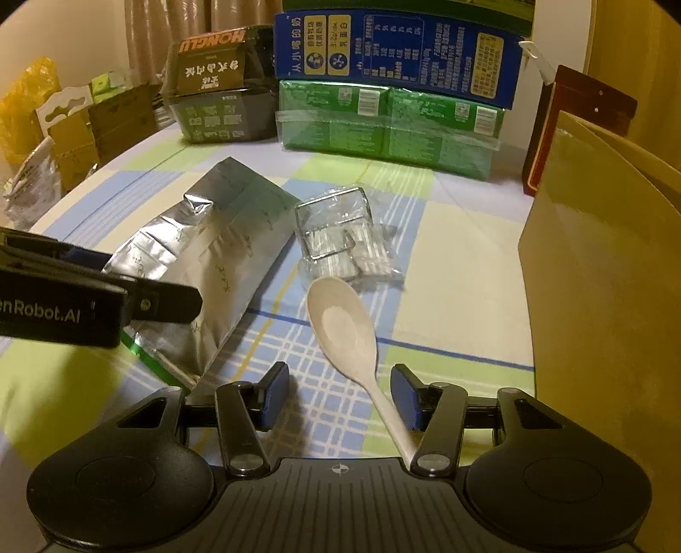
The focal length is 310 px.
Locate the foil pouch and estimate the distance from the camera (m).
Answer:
(209,258), 0.167 m

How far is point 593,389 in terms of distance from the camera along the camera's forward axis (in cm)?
9.3

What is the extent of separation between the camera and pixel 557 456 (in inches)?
1.99

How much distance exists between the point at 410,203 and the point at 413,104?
0.119m

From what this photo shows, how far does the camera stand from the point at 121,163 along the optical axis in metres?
0.386

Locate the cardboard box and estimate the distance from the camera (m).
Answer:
(595, 276), 0.109 m

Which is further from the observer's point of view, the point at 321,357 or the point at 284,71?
the point at 284,71

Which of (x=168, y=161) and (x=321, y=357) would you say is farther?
(x=168, y=161)

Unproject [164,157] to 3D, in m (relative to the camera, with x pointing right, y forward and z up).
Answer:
(-0.255, 0.385, 0.200)

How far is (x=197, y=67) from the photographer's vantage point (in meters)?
0.310

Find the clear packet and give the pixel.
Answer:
[344, 238]

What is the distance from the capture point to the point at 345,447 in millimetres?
138

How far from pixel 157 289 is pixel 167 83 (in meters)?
0.395

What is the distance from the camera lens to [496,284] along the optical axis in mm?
213

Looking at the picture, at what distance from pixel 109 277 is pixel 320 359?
0.116 m

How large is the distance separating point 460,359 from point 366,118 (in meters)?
0.279

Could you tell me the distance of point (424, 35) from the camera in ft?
0.774

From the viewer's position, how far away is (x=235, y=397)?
8.7 centimetres

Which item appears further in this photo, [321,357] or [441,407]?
[321,357]

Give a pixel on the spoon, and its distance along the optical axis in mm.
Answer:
[344,327], 179 mm

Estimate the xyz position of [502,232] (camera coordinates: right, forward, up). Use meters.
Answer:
(0.149, 0.259, 0.056)
